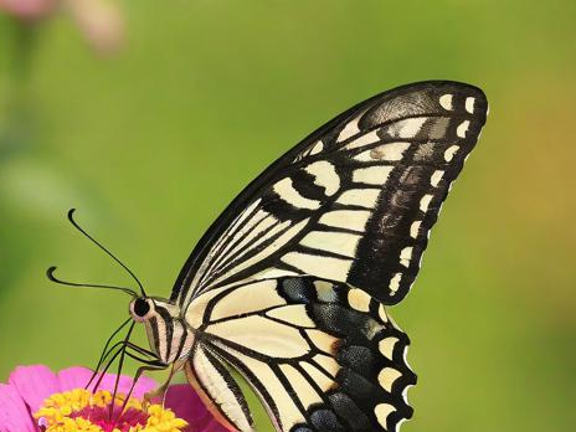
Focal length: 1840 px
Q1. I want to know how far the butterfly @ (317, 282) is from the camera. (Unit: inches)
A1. Approximately 9.6 in.

